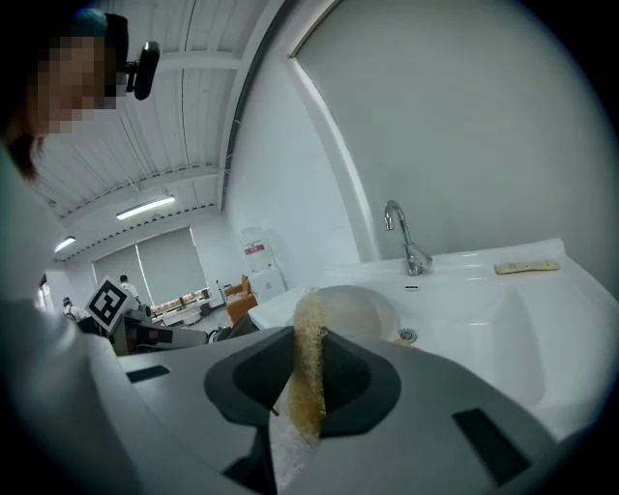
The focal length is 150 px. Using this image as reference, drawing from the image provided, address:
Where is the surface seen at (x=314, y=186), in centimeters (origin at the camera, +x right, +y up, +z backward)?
(4.4, 37.1, -78.2)

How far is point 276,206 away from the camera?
1.22 metres

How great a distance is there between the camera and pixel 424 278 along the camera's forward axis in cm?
38.7

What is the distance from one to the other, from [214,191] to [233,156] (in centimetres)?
154.8

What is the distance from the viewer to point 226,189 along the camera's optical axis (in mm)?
2769

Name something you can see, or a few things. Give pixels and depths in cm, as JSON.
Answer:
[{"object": "pan", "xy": [358, 312], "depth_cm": 49.6}, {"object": "sponge", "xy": [309, 363], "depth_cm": 8.9}]

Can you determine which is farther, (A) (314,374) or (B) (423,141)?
(B) (423,141)

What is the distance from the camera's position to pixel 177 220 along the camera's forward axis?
3.05 meters

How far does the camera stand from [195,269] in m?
3.28

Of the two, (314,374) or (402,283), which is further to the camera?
(402,283)

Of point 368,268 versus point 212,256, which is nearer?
point 368,268

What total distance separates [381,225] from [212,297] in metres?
4.09

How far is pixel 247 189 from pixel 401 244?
179.6 centimetres

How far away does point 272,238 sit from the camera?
1.45 meters

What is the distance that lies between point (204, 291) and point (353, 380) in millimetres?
4389

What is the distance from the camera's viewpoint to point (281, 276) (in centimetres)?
152.1

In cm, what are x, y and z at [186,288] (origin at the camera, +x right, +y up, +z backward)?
(-311.3, -94.6, -309.6)

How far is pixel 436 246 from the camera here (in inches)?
19.98
